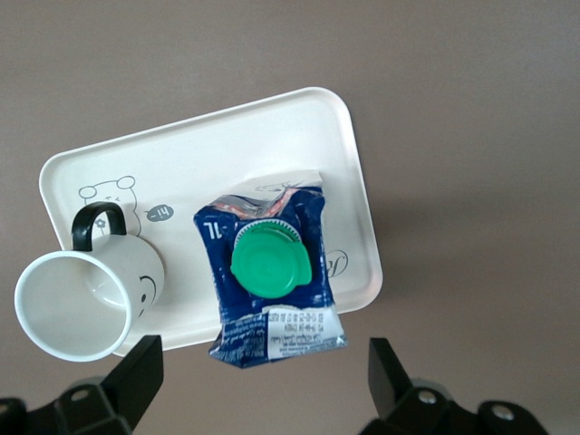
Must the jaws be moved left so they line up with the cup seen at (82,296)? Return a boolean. True
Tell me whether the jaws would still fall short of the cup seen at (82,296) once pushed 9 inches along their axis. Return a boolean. False
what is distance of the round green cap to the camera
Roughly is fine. ~6 inches.
